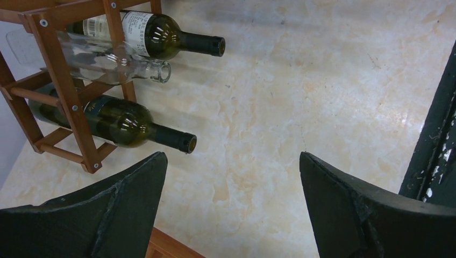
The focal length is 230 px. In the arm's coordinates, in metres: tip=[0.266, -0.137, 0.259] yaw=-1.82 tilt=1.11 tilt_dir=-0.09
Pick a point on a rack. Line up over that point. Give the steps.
Rack: pixel (44, 16)
Going straight down, the gripper lands at: (277, 171)
Gap right in the picture ≈ -0.212 m
Gap up in the picture ≈ 0.157 m
Picture right, in the arm's axes = (cos(yaw), sin(yaw)) = (cos(-1.82), sin(-1.82)) = (-0.247, -0.969)
Picture up, in the arm's axes = (-sin(yaw), cos(yaw)) = (0.969, -0.247)
Move = gap right × picture right + gap up × picture up = -0.212 × (-0.247, -0.969) + 0.157 × (0.969, -0.247) = (0.204, 0.167) m
Target = tip + move = (0.266, -0.137) + (0.204, 0.167) = (0.470, 0.030) m
Distance to move = √(0.204² + 0.167²) = 0.264 m
Lined up already (within 0.02 m)? 0.264 ≥ 0.02, so no
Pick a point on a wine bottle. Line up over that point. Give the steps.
Wine bottle: pixel (122, 124)
Going straight down, the gripper lands at: (277, 171)
Gap right in the picture ≈ -0.211 m
Gap up in the picture ≈ 0.066 m
Picture right, in the arm's axes = (cos(yaw), sin(yaw)) = (cos(-1.82), sin(-1.82)) = (-0.247, -0.969)
Picture up, in the arm's axes = (-sin(yaw), cos(yaw)) = (0.969, -0.247)
Move = gap right × picture right + gap up × picture up = -0.211 × (-0.247, -0.969) + 0.066 × (0.969, -0.247) = (0.116, 0.188) m
Target = tip + move = (0.266, -0.137) + (0.116, 0.188) = (0.382, 0.051) m
Distance to move = √(0.116² + 0.188²) = 0.221 m
Lined up already (within 0.02 m)? 0.221 ≥ 0.02, so no
